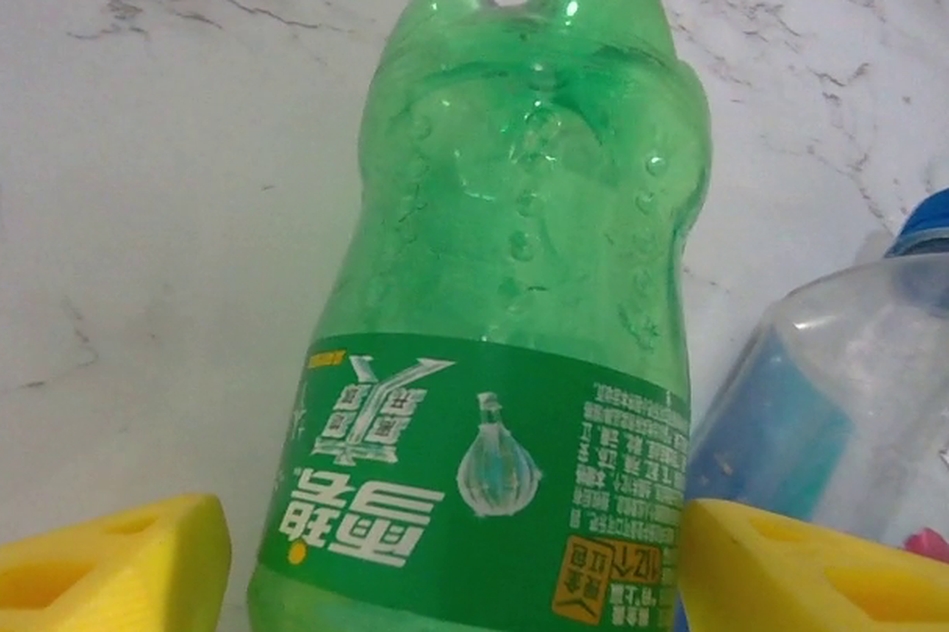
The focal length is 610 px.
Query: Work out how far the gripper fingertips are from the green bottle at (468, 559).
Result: Roughly 3.0 cm
